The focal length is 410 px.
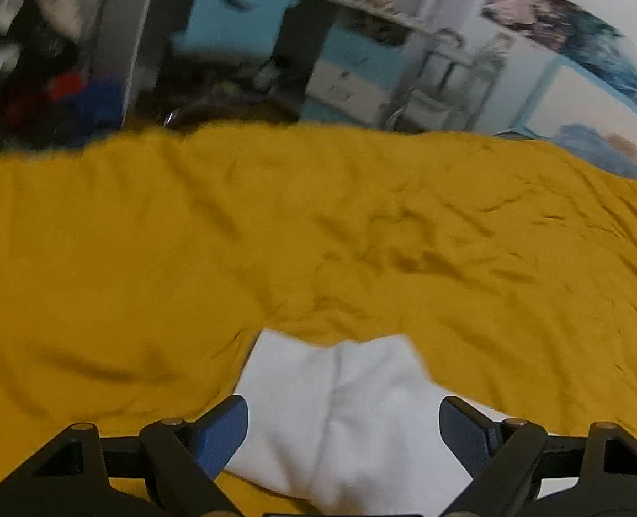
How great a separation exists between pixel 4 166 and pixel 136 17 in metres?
1.707

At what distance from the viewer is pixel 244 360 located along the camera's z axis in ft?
0.751

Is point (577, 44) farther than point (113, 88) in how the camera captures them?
No

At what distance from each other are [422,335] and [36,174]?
0.342 meters

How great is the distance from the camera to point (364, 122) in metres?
1.793

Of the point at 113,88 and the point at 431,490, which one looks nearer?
the point at 431,490

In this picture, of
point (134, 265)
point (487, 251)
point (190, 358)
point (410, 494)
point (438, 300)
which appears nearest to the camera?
point (410, 494)

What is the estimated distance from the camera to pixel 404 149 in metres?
0.661

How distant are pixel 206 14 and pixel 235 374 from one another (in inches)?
62.49

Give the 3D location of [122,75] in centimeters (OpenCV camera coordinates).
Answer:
(-92.4, -88.2, 165.3)

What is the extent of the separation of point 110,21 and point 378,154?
1878mm

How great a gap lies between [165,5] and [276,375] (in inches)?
74.65

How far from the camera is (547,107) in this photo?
62.71 inches

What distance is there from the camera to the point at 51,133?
4.727ft

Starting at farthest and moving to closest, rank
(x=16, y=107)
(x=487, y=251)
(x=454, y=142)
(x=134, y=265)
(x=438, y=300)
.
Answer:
(x=16, y=107)
(x=454, y=142)
(x=487, y=251)
(x=438, y=300)
(x=134, y=265)

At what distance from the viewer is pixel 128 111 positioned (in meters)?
1.757

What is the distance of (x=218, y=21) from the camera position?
1394 millimetres

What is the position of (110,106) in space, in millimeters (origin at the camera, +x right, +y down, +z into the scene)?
(-972, -733, 1662)

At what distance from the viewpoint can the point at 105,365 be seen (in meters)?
0.171

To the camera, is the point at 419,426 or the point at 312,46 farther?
the point at 312,46

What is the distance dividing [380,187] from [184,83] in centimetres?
177.7

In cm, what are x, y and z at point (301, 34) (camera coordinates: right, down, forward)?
(-10.2, -118.8, 194.4)

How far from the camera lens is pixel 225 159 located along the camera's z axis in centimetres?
37.7
